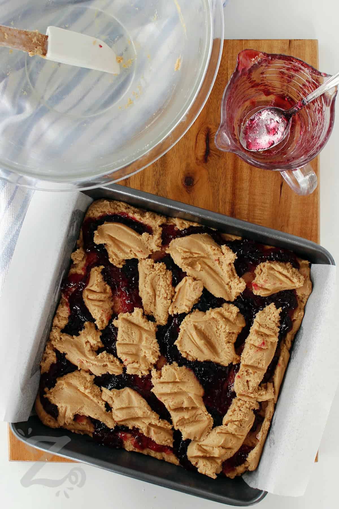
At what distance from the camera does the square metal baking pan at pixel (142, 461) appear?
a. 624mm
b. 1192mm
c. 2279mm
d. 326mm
a.
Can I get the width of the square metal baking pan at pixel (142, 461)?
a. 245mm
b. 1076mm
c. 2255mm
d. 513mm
a.
